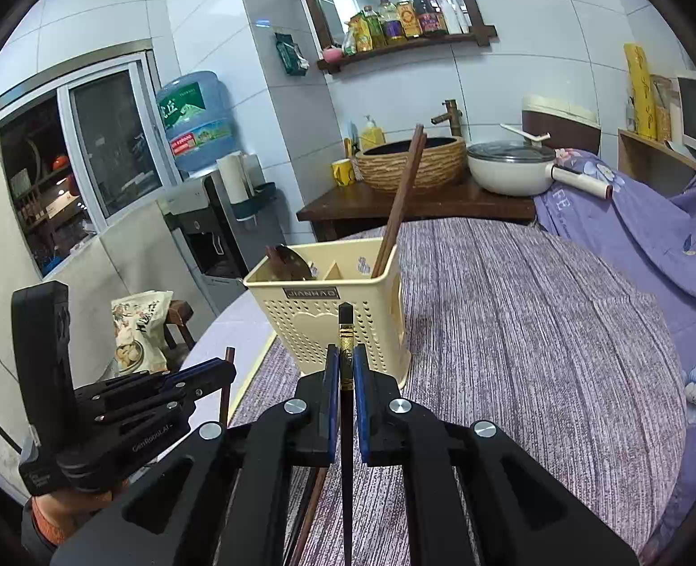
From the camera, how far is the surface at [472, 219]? 23.1 inches
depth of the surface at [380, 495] 7.6 inches
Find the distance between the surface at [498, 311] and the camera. 13.5 inches
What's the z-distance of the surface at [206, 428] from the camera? 2.6 inches
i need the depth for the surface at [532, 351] 10.7 inches
